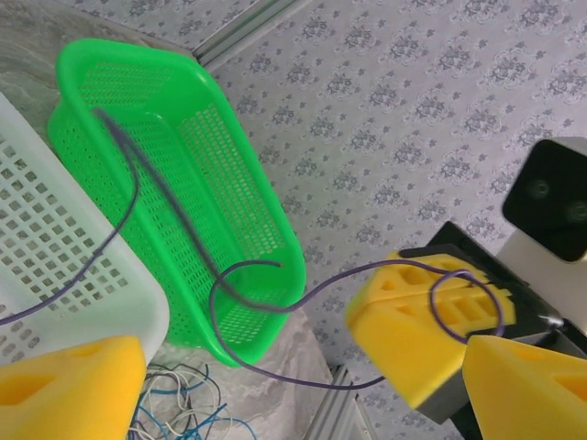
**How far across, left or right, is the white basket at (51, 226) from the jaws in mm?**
left: 194 millimetres

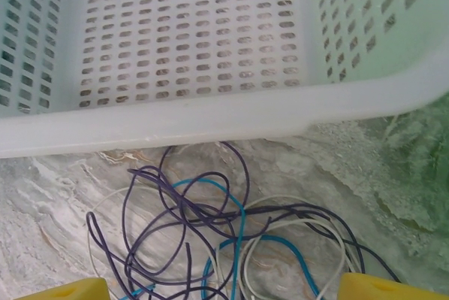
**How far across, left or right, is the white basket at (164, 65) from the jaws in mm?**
left: 43 millimetres

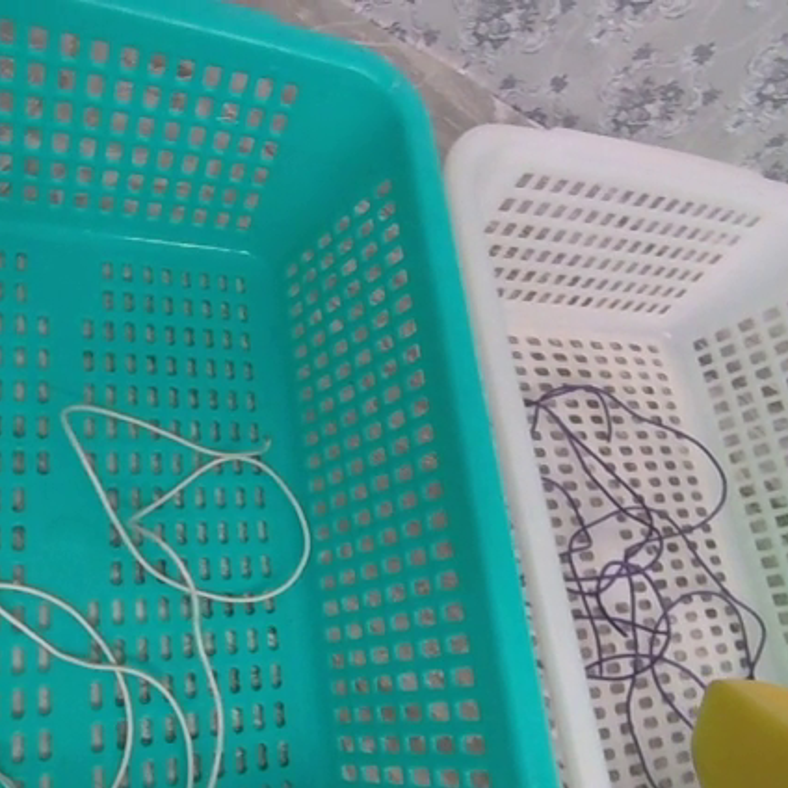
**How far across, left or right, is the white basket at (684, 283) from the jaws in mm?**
right: 208 millimetres

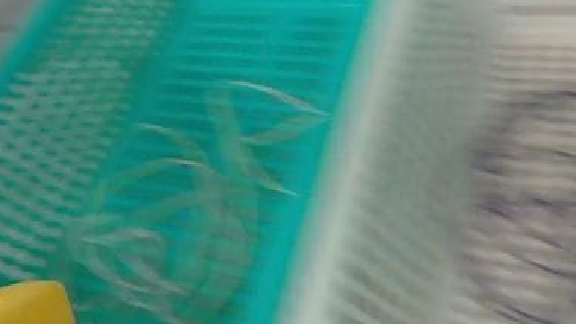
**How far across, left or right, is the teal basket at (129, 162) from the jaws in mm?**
left: 172 millimetres

